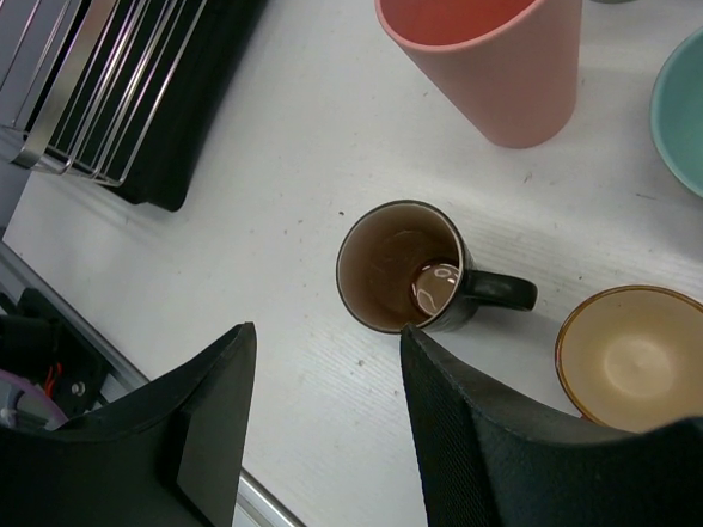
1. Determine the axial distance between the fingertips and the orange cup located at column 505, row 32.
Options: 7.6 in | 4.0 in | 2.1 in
4.0 in
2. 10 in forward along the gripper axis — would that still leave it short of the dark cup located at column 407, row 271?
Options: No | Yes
No
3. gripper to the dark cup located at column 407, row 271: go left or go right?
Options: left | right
right
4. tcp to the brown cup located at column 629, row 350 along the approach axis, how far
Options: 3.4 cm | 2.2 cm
3.4 cm
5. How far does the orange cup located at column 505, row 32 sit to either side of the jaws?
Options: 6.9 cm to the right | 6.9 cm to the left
6.9 cm to the right
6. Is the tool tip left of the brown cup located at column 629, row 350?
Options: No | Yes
Yes
